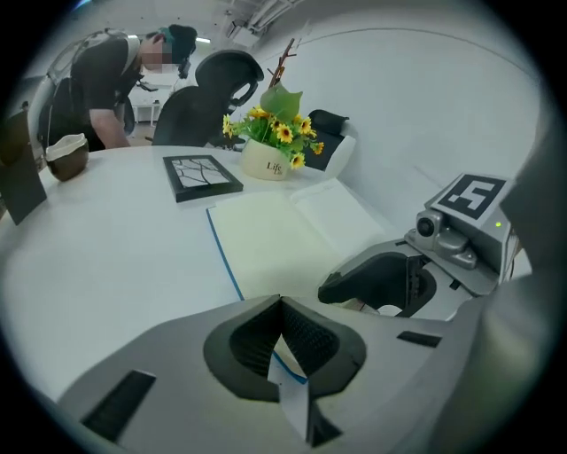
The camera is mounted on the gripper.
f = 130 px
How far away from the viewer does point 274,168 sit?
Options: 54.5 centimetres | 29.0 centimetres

29.0 centimetres

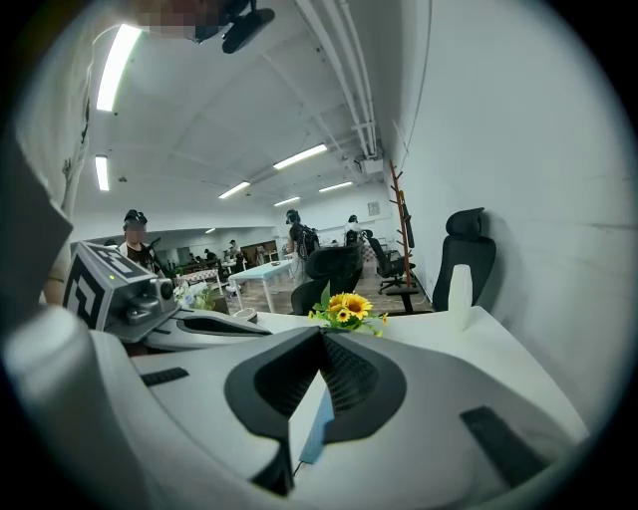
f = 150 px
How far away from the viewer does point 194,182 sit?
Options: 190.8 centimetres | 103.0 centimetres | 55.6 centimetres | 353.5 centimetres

353.5 centimetres

